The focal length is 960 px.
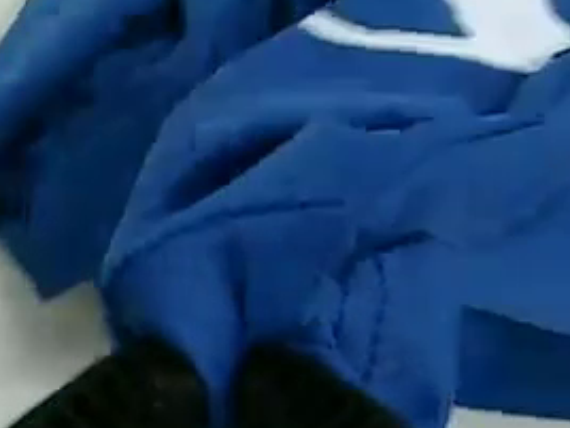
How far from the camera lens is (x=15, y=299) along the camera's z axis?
259 millimetres

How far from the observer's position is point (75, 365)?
0.837 feet

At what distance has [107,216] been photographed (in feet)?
0.735

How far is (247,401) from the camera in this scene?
0.125 m

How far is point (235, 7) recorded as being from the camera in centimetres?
21.9

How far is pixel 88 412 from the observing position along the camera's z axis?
112 mm

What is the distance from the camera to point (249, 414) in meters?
0.124

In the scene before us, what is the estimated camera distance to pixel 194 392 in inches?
4.82

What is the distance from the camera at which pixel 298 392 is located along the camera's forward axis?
0.391 feet

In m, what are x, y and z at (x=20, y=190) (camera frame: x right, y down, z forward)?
(-0.065, -0.006, 0.233)

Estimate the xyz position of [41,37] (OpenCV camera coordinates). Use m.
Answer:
(-0.058, -0.042, 0.229)
